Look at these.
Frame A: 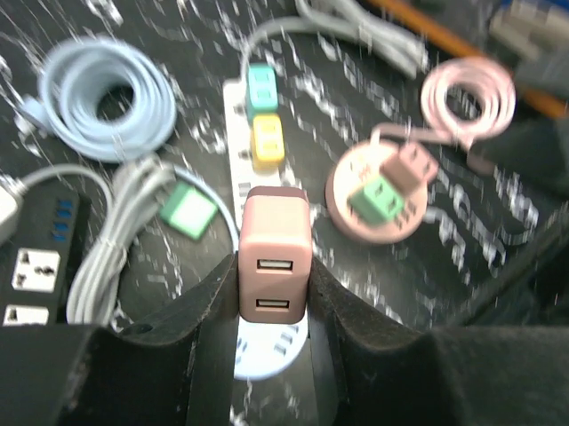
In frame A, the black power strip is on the left.
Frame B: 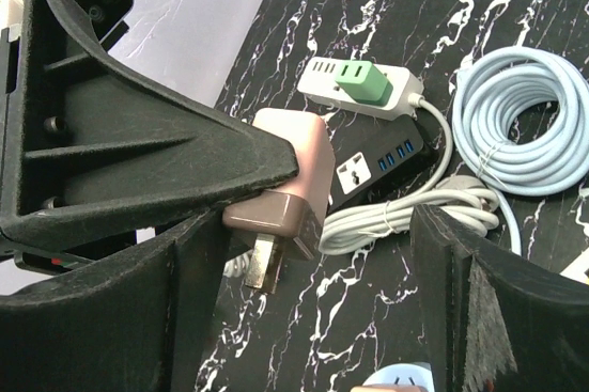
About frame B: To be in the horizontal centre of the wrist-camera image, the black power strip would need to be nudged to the left.
